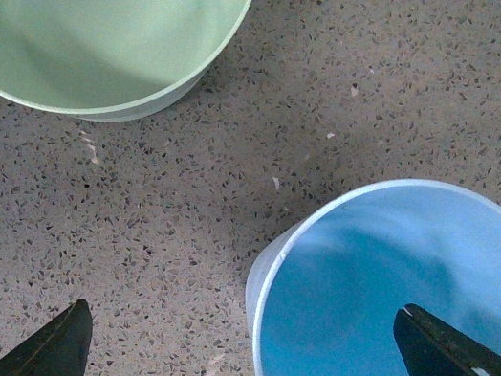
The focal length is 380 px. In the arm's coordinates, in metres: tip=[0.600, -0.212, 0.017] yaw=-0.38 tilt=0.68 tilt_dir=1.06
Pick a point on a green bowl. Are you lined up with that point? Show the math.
Green bowl: pixel (82, 47)
Where the gripper would land, going straight down: (239, 315)
Error right in the image ≈ -0.058 m
Error up in the image ≈ 0.110 m
Image right, in the arm's axes = (cos(yaw), sin(yaw)) = (cos(-0.38), sin(-0.38)) = (0.929, -0.371)
Image up, in the arm's axes = (-sin(yaw), cos(yaw)) = (0.371, 0.929)
Move = error right · image right + error up · image up = -0.058 · (0.929, -0.371) + 0.110 · (0.371, 0.929) = (-0.013, 0.124) m
Target = tip + move = (0.600, -0.212) + (-0.013, 0.124) = (0.587, -0.088) m
Length of the move = √((-0.013)² + 0.124²) = 0.125 m
Lined up (within 0.02 m)? 0.125 ≥ 0.02, so no
